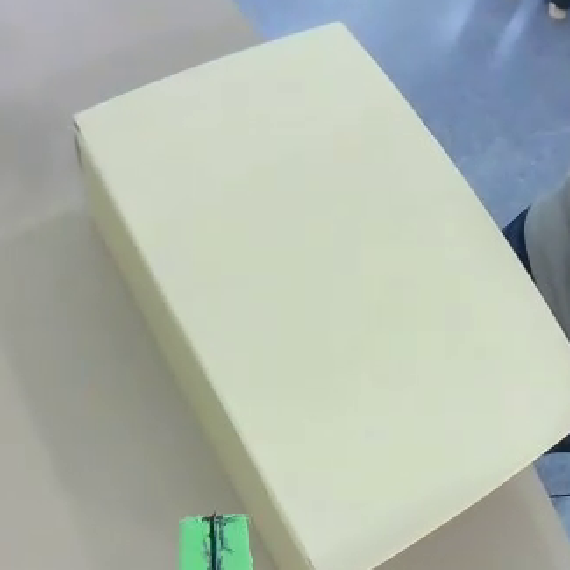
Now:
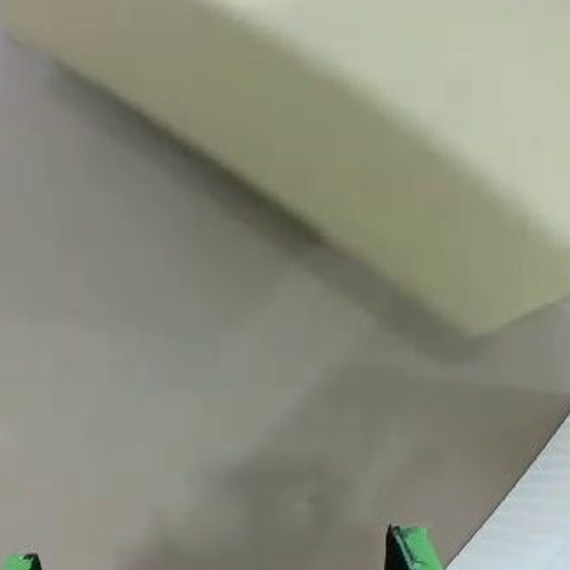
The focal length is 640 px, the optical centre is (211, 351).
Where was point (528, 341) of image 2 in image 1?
out of view
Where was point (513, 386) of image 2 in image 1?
out of view
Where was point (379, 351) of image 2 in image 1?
hidden
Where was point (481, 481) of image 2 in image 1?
out of view
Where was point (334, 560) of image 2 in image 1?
out of view
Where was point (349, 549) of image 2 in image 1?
out of view
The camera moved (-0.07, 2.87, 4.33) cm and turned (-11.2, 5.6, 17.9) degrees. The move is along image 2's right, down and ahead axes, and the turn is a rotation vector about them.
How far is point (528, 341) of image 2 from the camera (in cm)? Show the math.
Same point in image 1: out of view, so can't triangulate
Depth by eye ≈ 38.4 cm
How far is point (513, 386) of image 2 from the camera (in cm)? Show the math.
Same point in image 1: out of view, so can't triangulate
Depth by eye ≈ 38.2 cm
